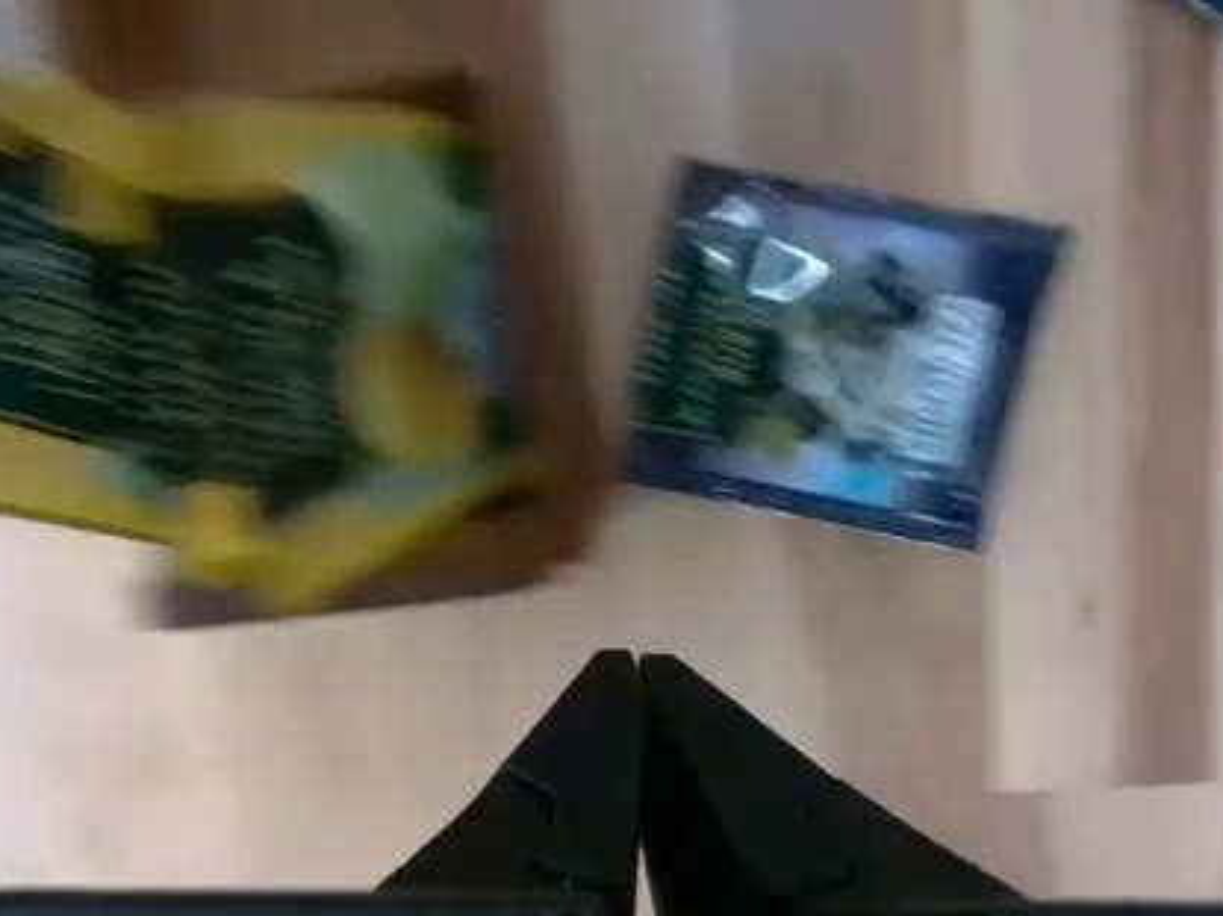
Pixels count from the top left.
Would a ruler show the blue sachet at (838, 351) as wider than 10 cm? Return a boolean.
False
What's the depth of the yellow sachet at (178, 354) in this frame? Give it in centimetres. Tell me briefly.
The yellow sachet at (178, 354) sits about 14.1 cm away.
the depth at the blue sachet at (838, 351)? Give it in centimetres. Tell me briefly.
It's 18.9 cm away.
